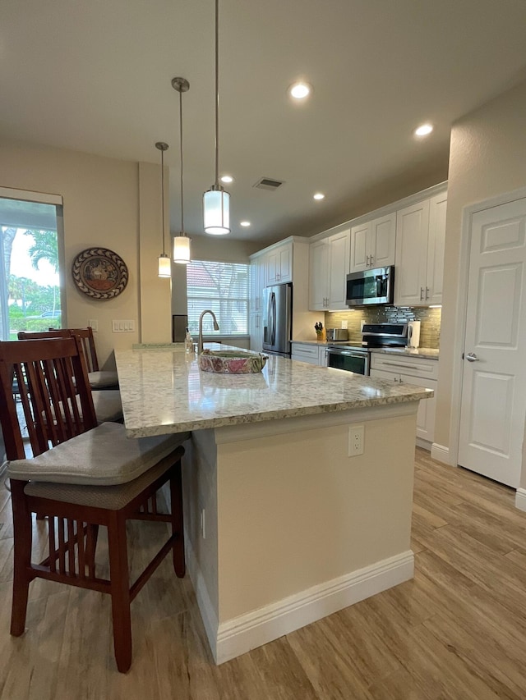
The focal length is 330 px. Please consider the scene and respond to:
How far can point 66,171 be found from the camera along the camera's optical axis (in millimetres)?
3092

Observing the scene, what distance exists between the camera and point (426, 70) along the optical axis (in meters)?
2.04

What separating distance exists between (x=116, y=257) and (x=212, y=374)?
2260mm

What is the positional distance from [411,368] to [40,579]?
3.00 metres

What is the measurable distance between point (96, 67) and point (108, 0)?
20.3 inches

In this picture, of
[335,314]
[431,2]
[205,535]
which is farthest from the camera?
[335,314]

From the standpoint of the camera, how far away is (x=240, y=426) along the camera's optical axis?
106 cm

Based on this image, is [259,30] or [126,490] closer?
[126,490]

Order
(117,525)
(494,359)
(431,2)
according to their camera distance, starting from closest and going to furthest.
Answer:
(117,525) → (431,2) → (494,359)

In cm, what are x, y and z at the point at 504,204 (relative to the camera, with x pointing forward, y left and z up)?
(226, -165, 100)

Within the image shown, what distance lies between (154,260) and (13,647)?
3.05m

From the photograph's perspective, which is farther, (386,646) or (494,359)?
(494,359)

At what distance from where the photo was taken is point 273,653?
3.74 ft

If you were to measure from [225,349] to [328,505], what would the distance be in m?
1.60

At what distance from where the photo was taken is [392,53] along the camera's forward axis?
192cm

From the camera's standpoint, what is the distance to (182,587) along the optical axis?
142 centimetres

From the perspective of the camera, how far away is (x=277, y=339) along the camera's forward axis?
205 inches

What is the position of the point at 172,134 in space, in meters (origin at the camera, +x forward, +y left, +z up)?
(2.80, 0.77, 1.83)

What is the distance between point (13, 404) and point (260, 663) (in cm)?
122

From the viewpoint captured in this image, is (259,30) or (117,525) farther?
(259,30)

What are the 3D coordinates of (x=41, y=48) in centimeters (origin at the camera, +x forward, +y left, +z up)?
(193, 130, 176)

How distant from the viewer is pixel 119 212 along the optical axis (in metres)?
3.31

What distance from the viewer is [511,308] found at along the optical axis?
2.23m
